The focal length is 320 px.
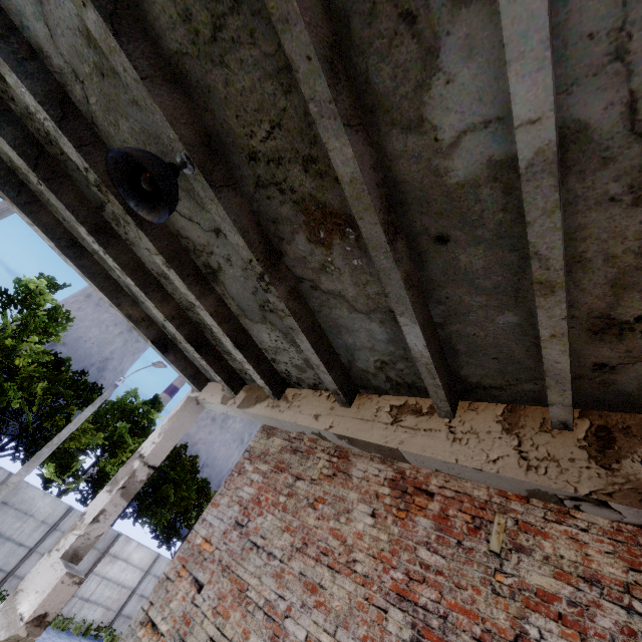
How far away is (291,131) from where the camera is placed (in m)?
2.34

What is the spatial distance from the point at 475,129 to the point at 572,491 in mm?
2736

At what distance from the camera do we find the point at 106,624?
16.2m

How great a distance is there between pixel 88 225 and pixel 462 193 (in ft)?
13.6

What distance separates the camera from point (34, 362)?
17766mm

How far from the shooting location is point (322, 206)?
2.65 meters

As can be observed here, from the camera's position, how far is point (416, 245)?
254cm

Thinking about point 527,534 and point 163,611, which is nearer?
point 527,534

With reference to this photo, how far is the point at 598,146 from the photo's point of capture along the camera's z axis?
172 centimetres

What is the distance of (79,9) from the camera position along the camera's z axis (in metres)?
2.07

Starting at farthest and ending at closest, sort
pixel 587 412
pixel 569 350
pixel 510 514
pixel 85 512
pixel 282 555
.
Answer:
pixel 85 512 > pixel 282 555 > pixel 510 514 > pixel 587 412 > pixel 569 350

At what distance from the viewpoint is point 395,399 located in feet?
12.9

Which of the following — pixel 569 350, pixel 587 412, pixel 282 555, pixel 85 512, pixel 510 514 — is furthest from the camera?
pixel 85 512

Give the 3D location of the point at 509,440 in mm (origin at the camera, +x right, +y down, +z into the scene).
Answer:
(1751, 1116, 2988)

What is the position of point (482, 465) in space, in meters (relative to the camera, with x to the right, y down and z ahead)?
(1.47, 1.32, 2.93)

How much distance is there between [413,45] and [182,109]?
1725 millimetres

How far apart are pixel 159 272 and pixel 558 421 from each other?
478 centimetres

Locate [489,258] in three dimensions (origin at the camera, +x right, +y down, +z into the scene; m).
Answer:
(1.24, -0.46, 2.38)

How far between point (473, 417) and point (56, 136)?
4.85 metres

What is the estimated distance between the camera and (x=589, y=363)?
2625 mm

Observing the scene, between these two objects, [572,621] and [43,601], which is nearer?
[572,621]

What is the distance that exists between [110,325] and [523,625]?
290ft
